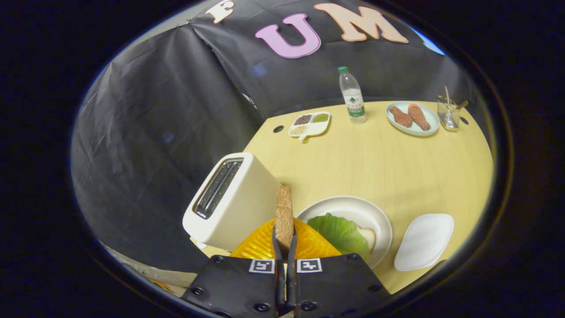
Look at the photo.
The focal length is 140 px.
Depth of the surface at (x=183, y=79) from the viewer? Use millimeters. 482mm.
Depth of the surface at (x=192, y=75) from the viewer? Use millimeters. 509mm.
Depth of the surface at (x=400, y=111) from the viewer? Use millimeters. 365mm.
Depth of the surface at (x=243, y=155) from the viewer? Use millimeters. 275mm.
Depth of the surface at (x=244, y=219) from the viewer? Use millimeters. 230mm.
Depth of the surface at (x=280, y=70) from the viewer? Use millimeters. 592mm.
camera to the surface at (x=306, y=272) distance pls
Use millimeters. 56mm.
Compute the norm of the vector from the surface at (x=243, y=155) to the surface at (x=400, y=111). Use millimeters. 538mm.
